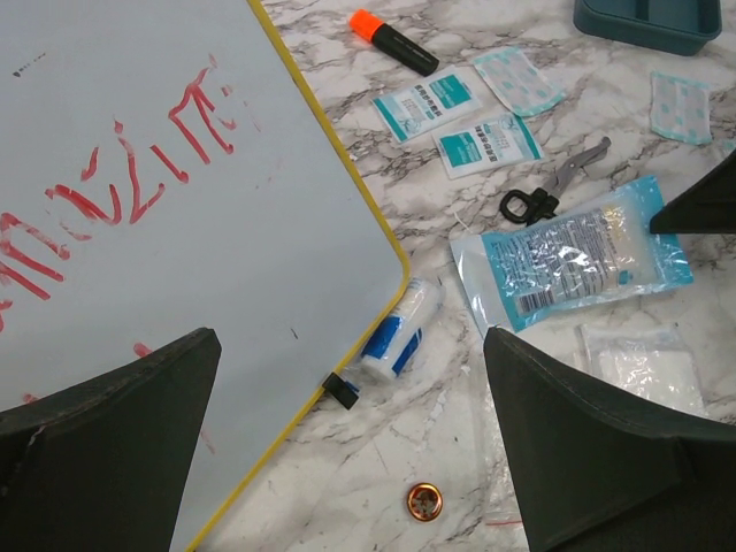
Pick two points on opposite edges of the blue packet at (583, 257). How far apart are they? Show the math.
True size: about 15.7 cm
Opposite edges: (468, 296), (653, 234)
Size in the image = sqrt((653 - 468)^2 + (296 - 234)^2) = 195 px
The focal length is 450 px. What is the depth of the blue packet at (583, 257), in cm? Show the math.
Depth = focal length * true size / size in the image = 450 * 15.7 / 195 = 36.2 cm
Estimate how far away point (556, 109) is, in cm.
46.7
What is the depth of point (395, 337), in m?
0.342
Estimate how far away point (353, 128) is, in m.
0.444
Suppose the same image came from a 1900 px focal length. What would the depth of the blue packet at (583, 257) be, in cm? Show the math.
Depth = focal length * true size / size in the image = 1900 * 15.7 / 195 = 153.0 cm
